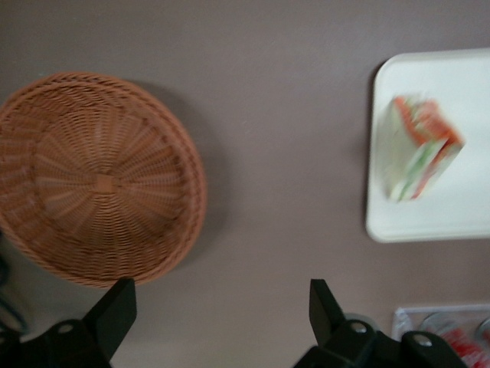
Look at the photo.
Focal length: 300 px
[request] Horizontal alignment with the wicker basket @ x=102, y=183 requires moving which way, left or right?
[reply] Left
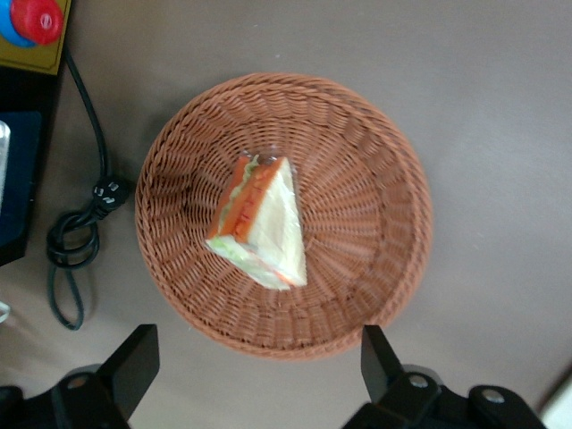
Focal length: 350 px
[request] Horizontal alignment with the wicker basket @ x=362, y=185 requires moving which way, left or right?
[reply] Right
